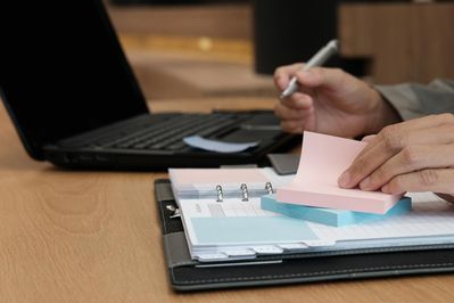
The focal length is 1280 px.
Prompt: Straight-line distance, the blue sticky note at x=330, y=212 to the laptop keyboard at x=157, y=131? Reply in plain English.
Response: Straight-line distance, the blue sticky note at x=330, y=212 to the laptop keyboard at x=157, y=131: 400 millimetres.

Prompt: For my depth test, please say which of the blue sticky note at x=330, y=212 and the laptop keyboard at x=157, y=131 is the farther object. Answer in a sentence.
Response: Between the blue sticky note at x=330, y=212 and the laptop keyboard at x=157, y=131, the object deeper in the scene is the laptop keyboard.

